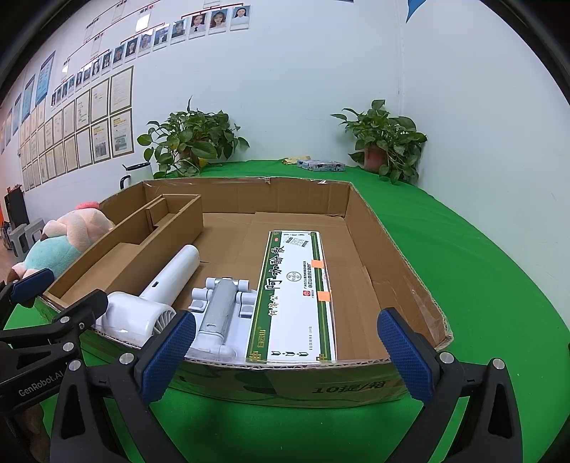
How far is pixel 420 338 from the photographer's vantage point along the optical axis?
7.2cm

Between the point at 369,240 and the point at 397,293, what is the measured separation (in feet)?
0.32

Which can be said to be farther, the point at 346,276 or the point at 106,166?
the point at 106,166

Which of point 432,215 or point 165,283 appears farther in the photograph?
point 432,215

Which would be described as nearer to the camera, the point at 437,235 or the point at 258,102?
the point at 437,235

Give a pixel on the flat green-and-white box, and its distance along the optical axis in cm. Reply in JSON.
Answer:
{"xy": [295, 295], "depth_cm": 17.1}

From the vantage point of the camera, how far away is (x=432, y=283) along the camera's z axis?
0.845ft

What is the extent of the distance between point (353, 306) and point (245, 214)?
0.914 feet

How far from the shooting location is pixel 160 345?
7.1 centimetres

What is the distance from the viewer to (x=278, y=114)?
1063 millimetres

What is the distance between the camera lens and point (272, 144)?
3.766ft

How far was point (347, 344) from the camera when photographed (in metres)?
0.17

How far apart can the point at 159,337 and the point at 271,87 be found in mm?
1292

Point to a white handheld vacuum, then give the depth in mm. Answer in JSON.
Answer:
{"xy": [153, 295], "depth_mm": 161}

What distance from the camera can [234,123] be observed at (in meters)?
1.09

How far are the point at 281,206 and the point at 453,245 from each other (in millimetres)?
371

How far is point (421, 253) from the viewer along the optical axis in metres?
0.33

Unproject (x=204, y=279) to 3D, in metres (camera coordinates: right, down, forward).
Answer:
(-0.095, 0.039, 0.243)

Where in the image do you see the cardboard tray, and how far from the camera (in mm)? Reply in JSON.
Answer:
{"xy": [380, 252], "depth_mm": 222}

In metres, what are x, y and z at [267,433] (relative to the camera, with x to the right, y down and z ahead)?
(-0.013, 0.126, 0.107)
